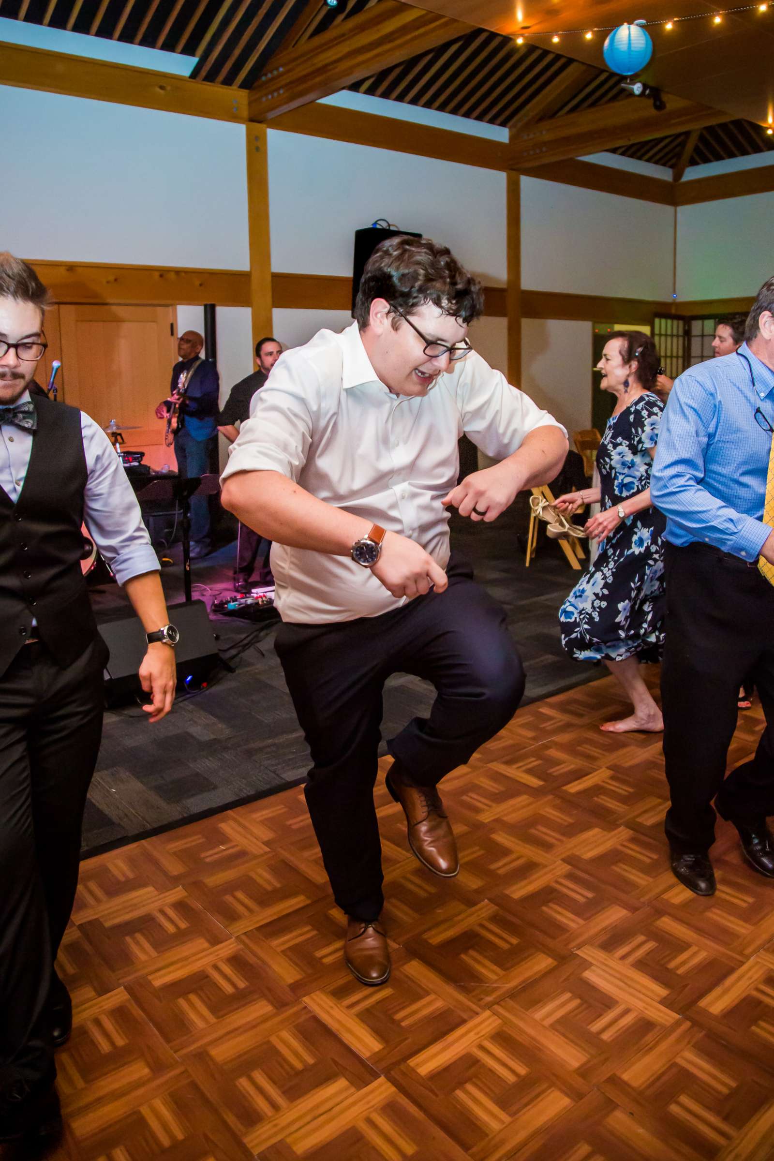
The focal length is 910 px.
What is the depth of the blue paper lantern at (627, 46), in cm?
453.9
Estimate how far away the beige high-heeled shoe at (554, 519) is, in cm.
386.1
